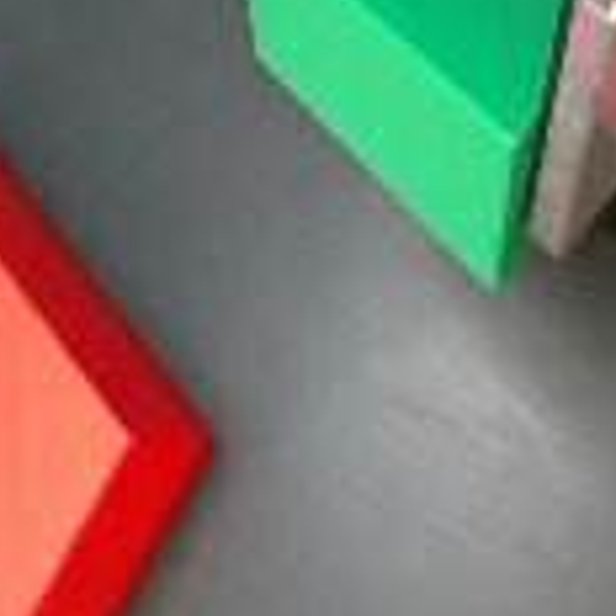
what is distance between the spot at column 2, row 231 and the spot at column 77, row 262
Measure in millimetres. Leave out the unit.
36

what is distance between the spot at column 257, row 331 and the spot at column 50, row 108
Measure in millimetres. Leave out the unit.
111

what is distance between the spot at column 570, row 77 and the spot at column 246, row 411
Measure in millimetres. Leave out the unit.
186

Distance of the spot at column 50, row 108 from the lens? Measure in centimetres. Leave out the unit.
32.5

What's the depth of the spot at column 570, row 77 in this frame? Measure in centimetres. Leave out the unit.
11.4

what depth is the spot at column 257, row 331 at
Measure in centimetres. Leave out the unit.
28.5

